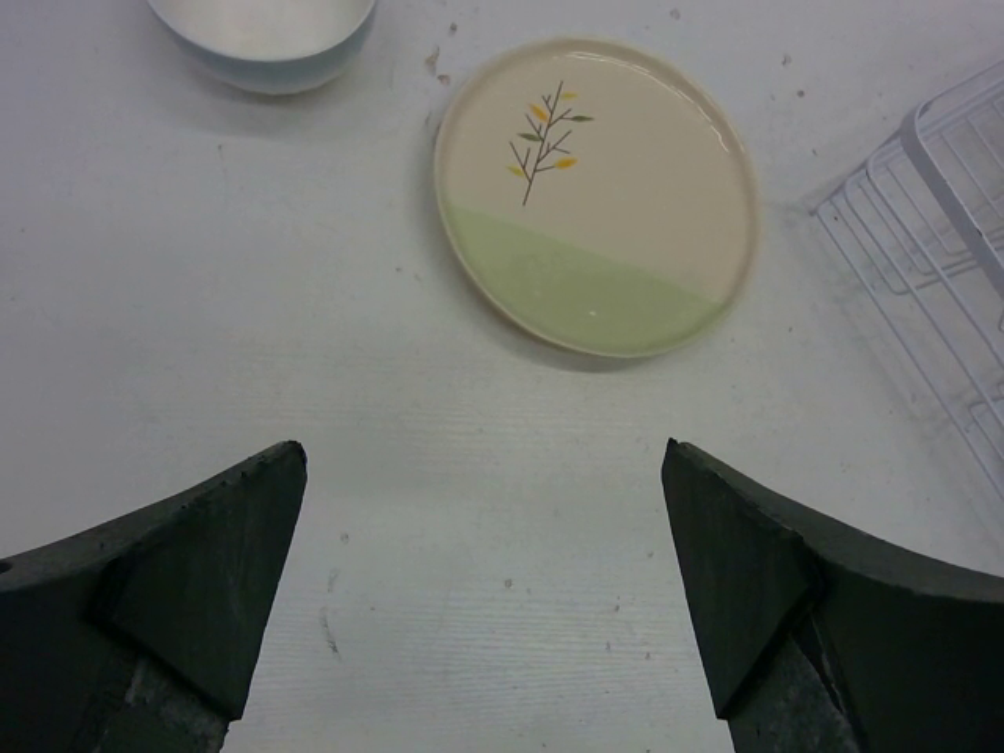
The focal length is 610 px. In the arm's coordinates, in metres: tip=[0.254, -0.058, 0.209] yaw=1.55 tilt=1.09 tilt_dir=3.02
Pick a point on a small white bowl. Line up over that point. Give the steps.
Small white bowl: at (287, 38)
Where the gripper would land: (423, 509)
Offset right in the image ≈ -0.094 m
Offset up in the image ≈ 0.279 m
Image right, in the arm's axes = (cos(yaw), sin(yaw)) = (cos(1.55), sin(1.55)) = (0.021, 1.000)
Image up, in the arm's axes = (-sin(yaw), cos(yaw)) = (-1.000, 0.021)
Move = offset right × image right + offset up × image up = -0.094 × (0.021, 1.000) + 0.279 × (-1.000, 0.021) = (-0.281, -0.088) m
Goal = tip + move = (0.254, -0.058) + (-0.281, -0.088) = (-0.027, -0.146) m
Length of the move = √((-0.281)² + (-0.088)²) = 0.294 m
Already lined up (within 0.02 m)? 0.294 ≥ 0.02, so no
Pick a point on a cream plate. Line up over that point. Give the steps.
Cream plate: at (598, 187)
Where the gripper would land: (423, 509)
Offset right in the image ≈ 0.101 m
Offset up in the image ≈ 0.198 m
Image right, in the arm's axes = (cos(yaw), sin(yaw)) = (cos(1.55), sin(1.55)) = (0.021, 1.000)
Image up, in the arm's axes = (-sin(yaw), cos(yaw)) = (-1.000, 0.021)
Move = offset right × image right + offset up × image up = 0.101 × (0.021, 1.000) + 0.198 × (-1.000, 0.021) = (-0.196, 0.105) m
Goal = tip + move = (0.254, -0.058) + (-0.196, 0.105) = (0.058, 0.047) m
Length of the move = √((-0.196)² + 0.105²) = 0.222 m
Already lined up (within 0.02 m)? 0.222 ≥ 0.02, so no
